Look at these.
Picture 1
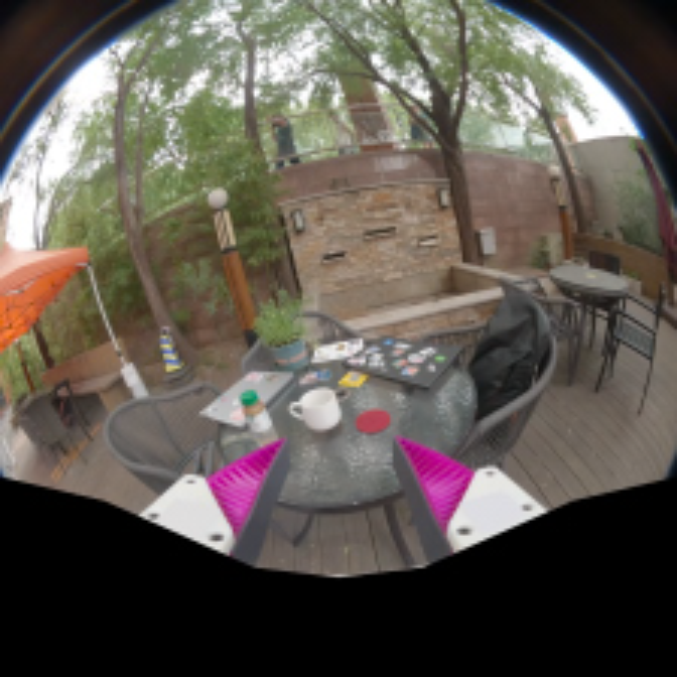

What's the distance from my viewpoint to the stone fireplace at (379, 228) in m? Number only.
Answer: 3.60
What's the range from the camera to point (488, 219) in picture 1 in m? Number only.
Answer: 3.86
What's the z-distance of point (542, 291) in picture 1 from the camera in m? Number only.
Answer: 1.48
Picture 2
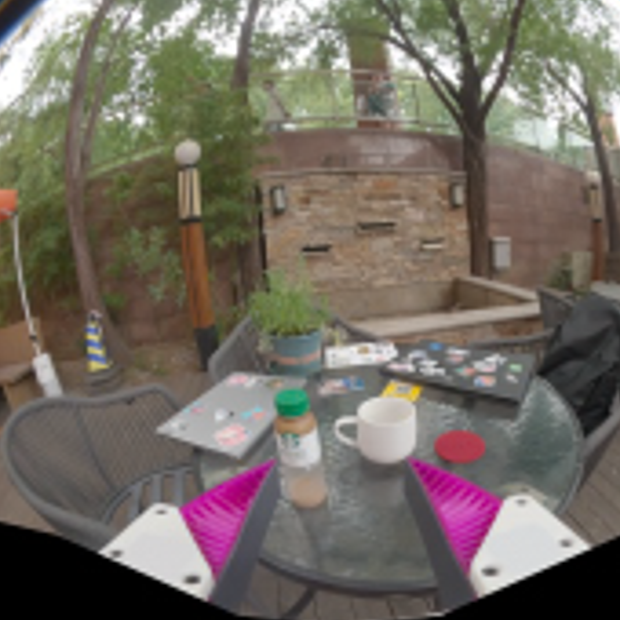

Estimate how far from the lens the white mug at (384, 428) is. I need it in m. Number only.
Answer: 0.42
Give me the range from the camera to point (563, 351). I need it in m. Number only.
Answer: 0.68
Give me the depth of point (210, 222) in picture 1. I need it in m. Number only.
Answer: 2.69
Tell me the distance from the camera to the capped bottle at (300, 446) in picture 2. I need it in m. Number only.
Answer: 0.36
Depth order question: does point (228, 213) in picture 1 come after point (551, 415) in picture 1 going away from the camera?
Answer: Yes.
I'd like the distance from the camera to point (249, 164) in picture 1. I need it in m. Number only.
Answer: 2.48
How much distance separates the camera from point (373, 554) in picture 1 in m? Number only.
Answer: 0.85
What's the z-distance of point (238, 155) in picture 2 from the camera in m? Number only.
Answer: 2.68
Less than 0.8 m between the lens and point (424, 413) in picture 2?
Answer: Yes.
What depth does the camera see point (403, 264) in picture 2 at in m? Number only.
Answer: 3.85
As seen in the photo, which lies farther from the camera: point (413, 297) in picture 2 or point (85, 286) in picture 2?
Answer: point (413, 297) in picture 2
